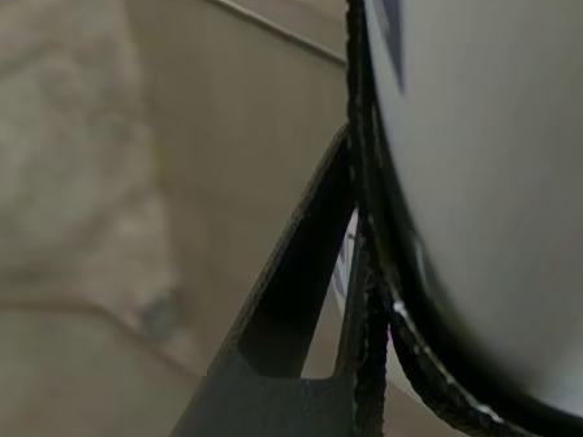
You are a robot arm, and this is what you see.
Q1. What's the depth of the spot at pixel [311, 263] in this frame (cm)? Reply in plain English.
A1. The spot at pixel [311, 263] appears at a camera distance of 9.7 centimeters.

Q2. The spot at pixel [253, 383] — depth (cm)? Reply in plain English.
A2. In camera coordinates, the spot at pixel [253, 383] has a depth of 8.3 centimeters.

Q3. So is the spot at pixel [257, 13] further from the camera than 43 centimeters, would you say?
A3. Yes.

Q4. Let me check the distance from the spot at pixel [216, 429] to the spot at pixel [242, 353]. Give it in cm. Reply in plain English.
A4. The vector from the spot at pixel [216, 429] to the spot at pixel [242, 353] has a length of 1.0 centimeters.

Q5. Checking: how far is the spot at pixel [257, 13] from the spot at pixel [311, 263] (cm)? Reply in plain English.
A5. The actual distance between the spot at pixel [257, 13] and the spot at pixel [311, 263] is close to 67.7 centimeters.

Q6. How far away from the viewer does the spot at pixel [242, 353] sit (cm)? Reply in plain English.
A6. In camera coordinates, the spot at pixel [242, 353] has a depth of 8.6 centimeters.

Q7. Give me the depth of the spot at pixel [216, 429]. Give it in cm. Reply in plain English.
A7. The distance from the camera to the spot at pixel [216, 429] is 7.9 centimeters.

